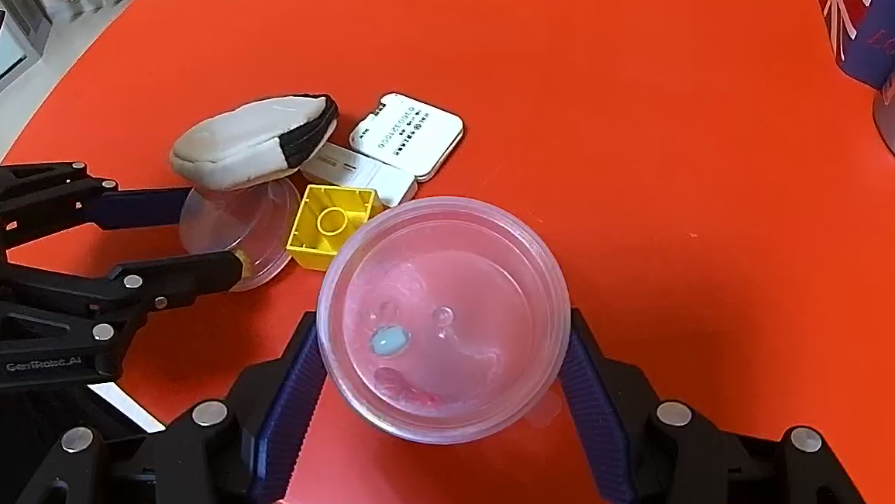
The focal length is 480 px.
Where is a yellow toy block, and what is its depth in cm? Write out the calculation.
Pixel: (332, 213)
Opposite edges: (291, 255), (354, 188)
Apparent span = sqrt((354 - 291)^2 + (255 - 188)^2) = 92 px
Real span: about 3.8 cm
Depth = focal length * real span / apparent span = 480 * 3.8 / 92 = 19.8 cm
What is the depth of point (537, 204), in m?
0.204
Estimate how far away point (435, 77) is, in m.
0.255
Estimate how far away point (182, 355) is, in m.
0.185
